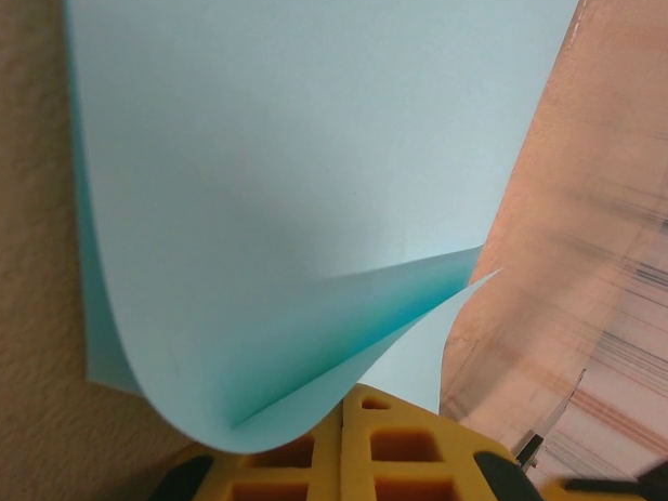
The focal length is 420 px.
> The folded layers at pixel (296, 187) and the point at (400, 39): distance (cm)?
2.8 centimeters
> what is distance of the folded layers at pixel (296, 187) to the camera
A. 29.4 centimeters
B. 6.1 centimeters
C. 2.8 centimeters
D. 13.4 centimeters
B
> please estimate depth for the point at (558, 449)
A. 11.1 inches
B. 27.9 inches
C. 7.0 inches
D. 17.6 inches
B
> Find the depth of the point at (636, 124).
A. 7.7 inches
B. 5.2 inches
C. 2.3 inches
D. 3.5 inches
A
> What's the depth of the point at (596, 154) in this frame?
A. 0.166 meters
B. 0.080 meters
A
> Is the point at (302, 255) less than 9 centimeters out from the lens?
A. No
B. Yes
B
